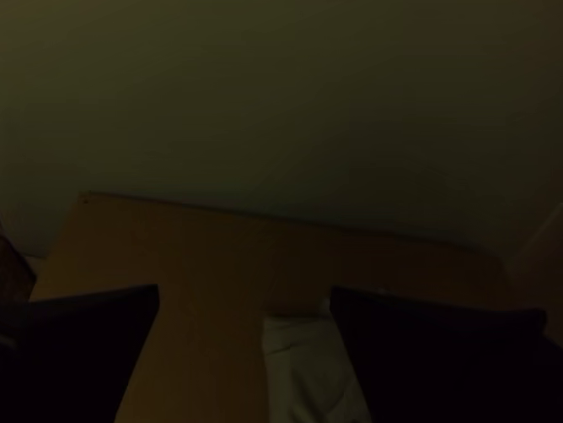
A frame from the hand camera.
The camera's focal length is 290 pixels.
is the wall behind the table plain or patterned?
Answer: Plain, no visible pattern
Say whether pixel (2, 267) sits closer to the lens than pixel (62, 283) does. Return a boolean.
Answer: false
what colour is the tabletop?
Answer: It's a dark orange-brown in this dim light.
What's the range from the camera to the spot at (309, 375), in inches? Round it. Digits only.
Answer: 16
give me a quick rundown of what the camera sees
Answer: Very dim view of a brown flat surface against a plain greenish-grey wall. A pale, creased piece of fabric lies near the bottom centre, partly hidden by one of two dark gripper fingers that come in from the lower left and lower right.
